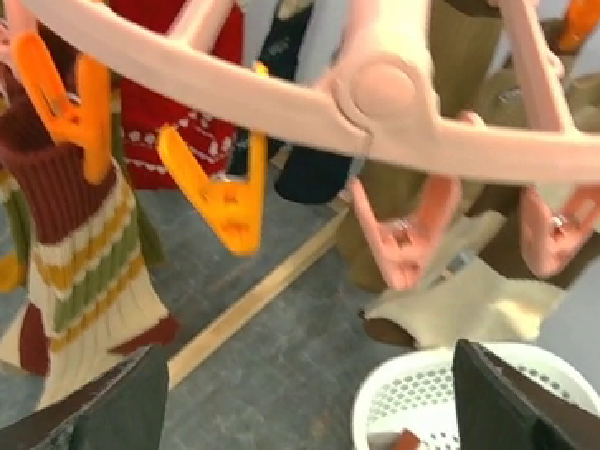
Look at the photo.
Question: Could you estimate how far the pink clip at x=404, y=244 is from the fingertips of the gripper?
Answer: Roughly 87 millimeters.

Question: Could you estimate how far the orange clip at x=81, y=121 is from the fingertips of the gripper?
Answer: Roughly 140 millimeters.

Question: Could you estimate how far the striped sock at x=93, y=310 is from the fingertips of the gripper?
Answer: Roughly 209 millimeters.

